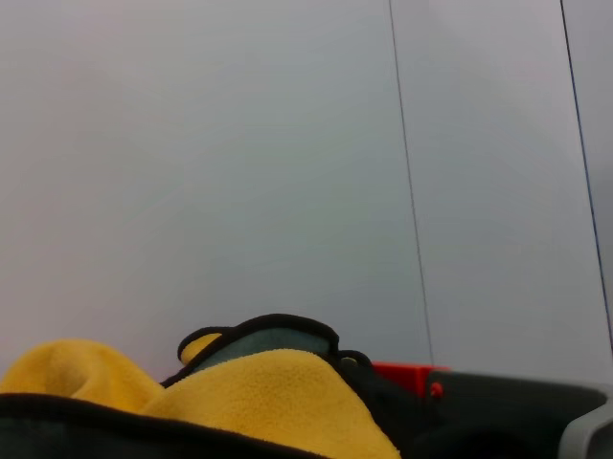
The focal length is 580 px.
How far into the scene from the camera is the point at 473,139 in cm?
67.5

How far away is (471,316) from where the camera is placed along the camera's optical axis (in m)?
0.625

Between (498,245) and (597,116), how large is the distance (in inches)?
12.49

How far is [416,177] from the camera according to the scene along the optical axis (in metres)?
0.595

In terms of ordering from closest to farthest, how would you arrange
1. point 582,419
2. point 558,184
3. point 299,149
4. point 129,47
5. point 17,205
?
1. point 582,419
2. point 17,205
3. point 129,47
4. point 299,149
5. point 558,184

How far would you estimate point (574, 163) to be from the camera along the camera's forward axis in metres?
0.825

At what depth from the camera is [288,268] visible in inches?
18.48

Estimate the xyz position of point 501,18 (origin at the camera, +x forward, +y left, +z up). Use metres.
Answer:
(0.754, -0.257, 0.275)

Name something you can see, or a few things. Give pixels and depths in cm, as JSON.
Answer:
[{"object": "towel", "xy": [258, 387], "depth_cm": 23.4}]

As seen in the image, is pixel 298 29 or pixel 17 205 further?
pixel 298 29

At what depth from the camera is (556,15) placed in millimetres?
857

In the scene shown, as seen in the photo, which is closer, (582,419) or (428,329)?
(582,419)

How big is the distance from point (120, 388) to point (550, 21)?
2.629ft

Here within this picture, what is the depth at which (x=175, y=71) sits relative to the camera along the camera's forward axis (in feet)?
1.407

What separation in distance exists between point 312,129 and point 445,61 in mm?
238

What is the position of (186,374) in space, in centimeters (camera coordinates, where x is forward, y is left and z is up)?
(33.2, 6.4, -8.1)

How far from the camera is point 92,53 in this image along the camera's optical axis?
39.1cm

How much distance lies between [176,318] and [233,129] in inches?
6.04
